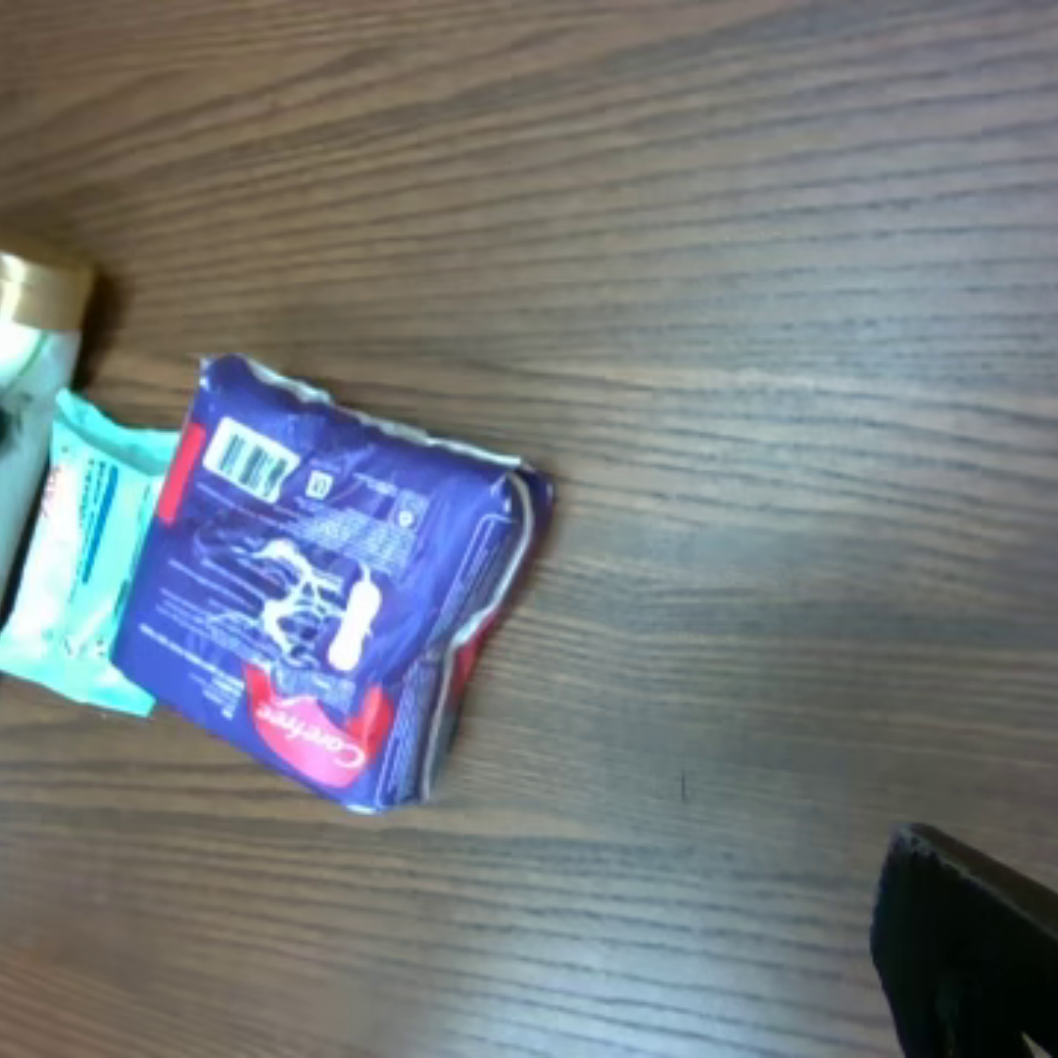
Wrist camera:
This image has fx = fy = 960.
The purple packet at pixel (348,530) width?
128 mm

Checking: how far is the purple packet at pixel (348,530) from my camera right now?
319 mm

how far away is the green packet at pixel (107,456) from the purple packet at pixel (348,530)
130 mm

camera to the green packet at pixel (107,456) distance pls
391 mm

